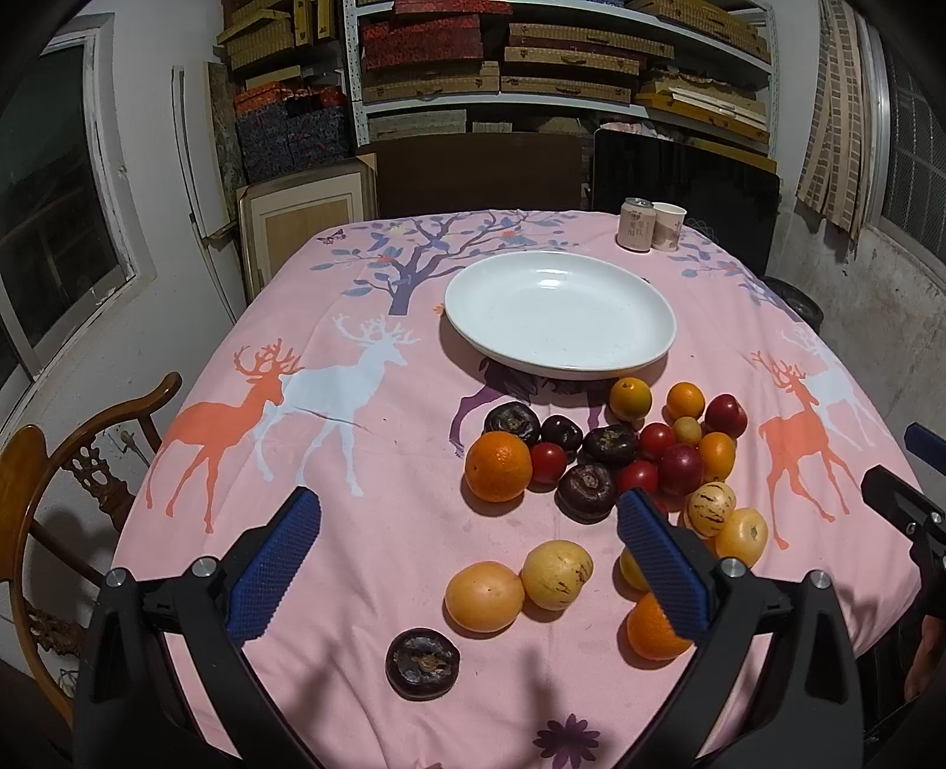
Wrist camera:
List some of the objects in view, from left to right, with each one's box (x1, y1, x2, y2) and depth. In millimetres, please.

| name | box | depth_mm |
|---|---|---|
| wooden picture frame | [238, 156, 377, 303] | 1268 |
| white oval plate | [444, 251, 676, 380] | 406 |
| orange fruit | [444, 561, 525, 633] | 171 |
| orange fruit | [464, 431, 532, 503] | 223 |
| red tomato | [530, 442, 568, 485] | 243 |
| orange fruit | [609, 377, 653, 422] | 274 |
| red tomato | [616, 460, 659, 495] | 226 |
| beverage can | [616, 198, 656, 252] | 529 |
| orange fruit | [626, 593, 692, 661] | 142 |
| red tomato | [639, 422, 676, 460] | 250 |
| paper cup | [653, 202, 687, 251] | 530 |
| orange fruit | [666, 382, 705, 420] | 274 |
| orange fruit | [672, 416, 703, 447] | 256 |
| orange fruit | [697, 432, 736, 481] | 228 |

